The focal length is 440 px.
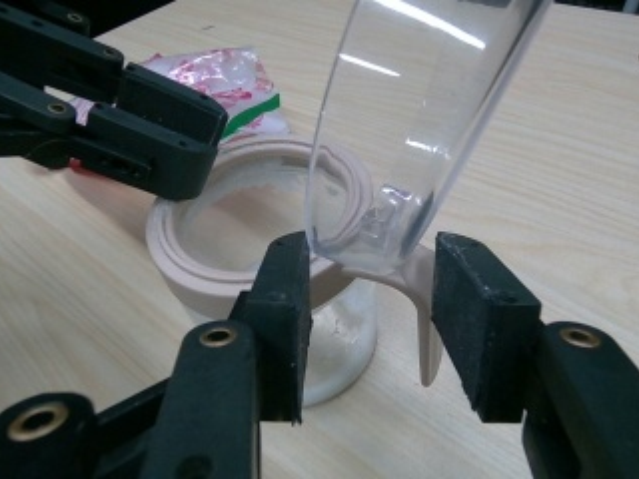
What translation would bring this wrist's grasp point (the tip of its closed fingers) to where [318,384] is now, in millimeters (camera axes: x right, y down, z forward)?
(-14, 58, 83)

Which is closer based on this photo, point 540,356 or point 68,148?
point 540,356

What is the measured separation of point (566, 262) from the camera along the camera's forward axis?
9.07 inches

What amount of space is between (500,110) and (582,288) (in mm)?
167

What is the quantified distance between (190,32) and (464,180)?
375mm

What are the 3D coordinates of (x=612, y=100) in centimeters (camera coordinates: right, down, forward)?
(22.6, -10.7, 32.3)

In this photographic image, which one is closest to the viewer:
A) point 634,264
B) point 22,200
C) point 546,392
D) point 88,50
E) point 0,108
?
point 546,392

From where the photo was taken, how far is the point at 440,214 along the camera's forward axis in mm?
265

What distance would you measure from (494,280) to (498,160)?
0.242 metres

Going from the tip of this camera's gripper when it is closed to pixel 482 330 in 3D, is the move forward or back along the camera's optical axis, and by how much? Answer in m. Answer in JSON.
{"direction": "back", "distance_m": 0.039}

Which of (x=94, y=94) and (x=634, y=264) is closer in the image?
(x=94, y=94)

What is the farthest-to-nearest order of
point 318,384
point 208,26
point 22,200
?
point 208,26
point 22,200
point 318,384

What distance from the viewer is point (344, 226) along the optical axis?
94 millimetres

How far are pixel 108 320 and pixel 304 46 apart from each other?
325 mm

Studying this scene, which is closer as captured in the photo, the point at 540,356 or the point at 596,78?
the point at 540,356

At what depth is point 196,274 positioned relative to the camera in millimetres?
129

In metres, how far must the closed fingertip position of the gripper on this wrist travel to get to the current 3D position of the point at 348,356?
0.101

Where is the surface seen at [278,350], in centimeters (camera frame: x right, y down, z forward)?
(-0.7, 1.8, 7.1)

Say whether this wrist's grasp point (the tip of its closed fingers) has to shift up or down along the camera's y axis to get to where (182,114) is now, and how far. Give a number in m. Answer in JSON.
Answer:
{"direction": "up", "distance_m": 0.054}

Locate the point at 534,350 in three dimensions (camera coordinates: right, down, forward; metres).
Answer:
(0.036, 0.018, 0.070)

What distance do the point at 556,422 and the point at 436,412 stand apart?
13.3 centimetres

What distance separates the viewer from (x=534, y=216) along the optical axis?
0.254 m

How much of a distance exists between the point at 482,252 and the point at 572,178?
0.229 m

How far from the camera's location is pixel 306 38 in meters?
0.451

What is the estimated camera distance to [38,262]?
27.7 centimetres

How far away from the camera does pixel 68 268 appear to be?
271 mm

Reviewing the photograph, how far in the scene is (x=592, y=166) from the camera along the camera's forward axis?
278 mm
